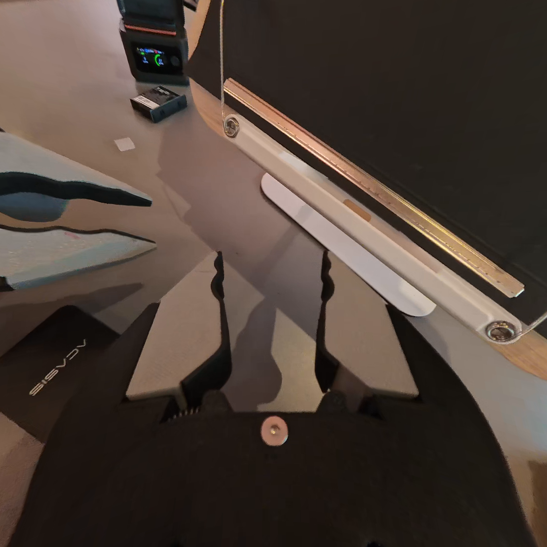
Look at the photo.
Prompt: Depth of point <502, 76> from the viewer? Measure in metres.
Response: 0.101 m

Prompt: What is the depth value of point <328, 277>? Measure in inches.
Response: 4.2 in

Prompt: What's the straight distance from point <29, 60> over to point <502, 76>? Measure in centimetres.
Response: 48.0 cm

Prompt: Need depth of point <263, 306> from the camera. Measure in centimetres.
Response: 19.4 cm

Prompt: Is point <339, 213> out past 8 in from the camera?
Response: No

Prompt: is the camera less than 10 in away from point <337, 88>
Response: Yes

